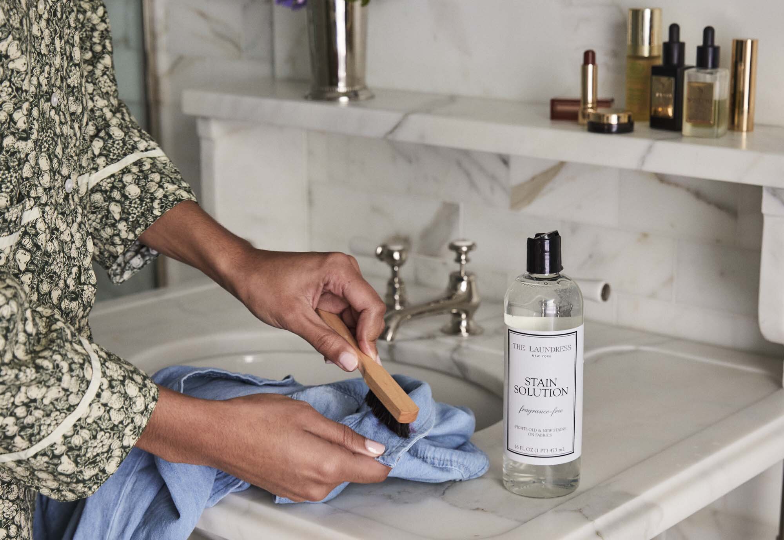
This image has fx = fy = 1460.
Query: Is it the wooden handle brush or the amber liquid bottle located at column 642, row 59 that's farther from the camera?
(1) the amber liquid bottle
(2) the wooden handle brush
Result: (1) the amber liquid bottle
Query: How wide is the wooden handle brush from the gripper's point of view?
Result: 0.1 ft
Query: Determine the length of the amber liquid bottle located at column 642, row 59.
(1) 0.4 ft
(2) 0.7 ft
Result: (1) 0.4 ft
Query: 0.08 ft wide hole, the amber liquid bottle located at column 642, row 59 pass or not
(1) Yes
(2) No
Result: (2) No
